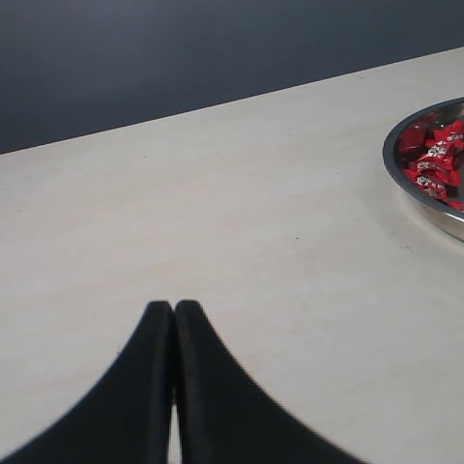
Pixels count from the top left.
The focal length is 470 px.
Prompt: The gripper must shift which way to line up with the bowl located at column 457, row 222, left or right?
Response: Right.

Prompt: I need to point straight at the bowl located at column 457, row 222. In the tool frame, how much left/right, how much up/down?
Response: 212mm to the right, 61mm down.

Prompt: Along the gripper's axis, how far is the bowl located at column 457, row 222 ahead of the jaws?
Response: Approx. 228mm.

